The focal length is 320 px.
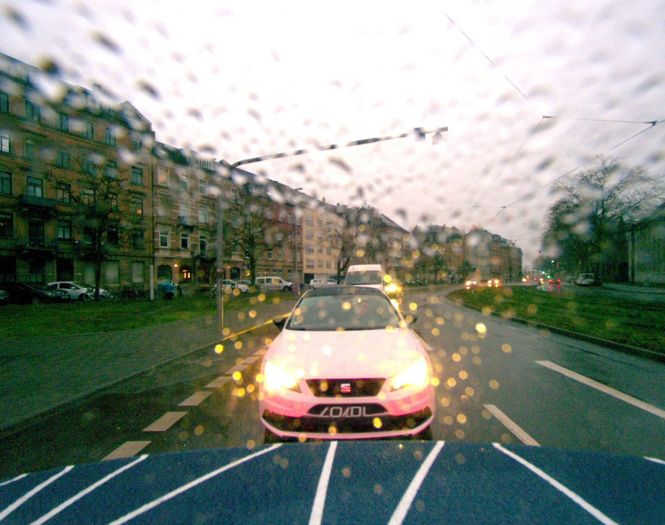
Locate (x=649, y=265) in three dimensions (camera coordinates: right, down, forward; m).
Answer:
(58.33, 0.71, 57.66)

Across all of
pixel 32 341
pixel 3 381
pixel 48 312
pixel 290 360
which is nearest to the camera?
pixel 290 360

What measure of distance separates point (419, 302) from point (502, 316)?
1002cm

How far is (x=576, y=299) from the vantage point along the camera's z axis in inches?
761

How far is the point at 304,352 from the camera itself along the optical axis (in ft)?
11.1

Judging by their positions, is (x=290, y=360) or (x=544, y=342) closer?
(x=290, y=360)

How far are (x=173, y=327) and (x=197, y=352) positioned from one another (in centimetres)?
378

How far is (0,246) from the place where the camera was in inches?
1038

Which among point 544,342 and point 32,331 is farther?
point 32,331

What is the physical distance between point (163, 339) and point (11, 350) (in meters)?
3.09

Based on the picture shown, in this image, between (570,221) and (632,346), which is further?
(570,221)

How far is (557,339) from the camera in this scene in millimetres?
7770

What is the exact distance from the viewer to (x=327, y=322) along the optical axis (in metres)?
5.72

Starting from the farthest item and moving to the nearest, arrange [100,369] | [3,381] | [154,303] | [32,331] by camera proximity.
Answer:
[154,303]
[32,331]
[100,369]
[3,381]

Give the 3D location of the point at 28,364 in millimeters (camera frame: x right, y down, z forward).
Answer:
(-5956, 2014, 6127)

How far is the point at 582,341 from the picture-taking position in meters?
7.05

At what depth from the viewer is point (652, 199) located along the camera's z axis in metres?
39.5

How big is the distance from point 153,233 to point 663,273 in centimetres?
7437

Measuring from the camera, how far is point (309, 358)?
317 centimetres

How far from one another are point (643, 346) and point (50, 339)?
1428 centimetres

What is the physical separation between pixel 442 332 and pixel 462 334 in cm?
59

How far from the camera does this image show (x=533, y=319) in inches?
427

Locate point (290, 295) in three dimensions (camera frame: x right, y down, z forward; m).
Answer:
(-3.89, 3.11, 29.69)
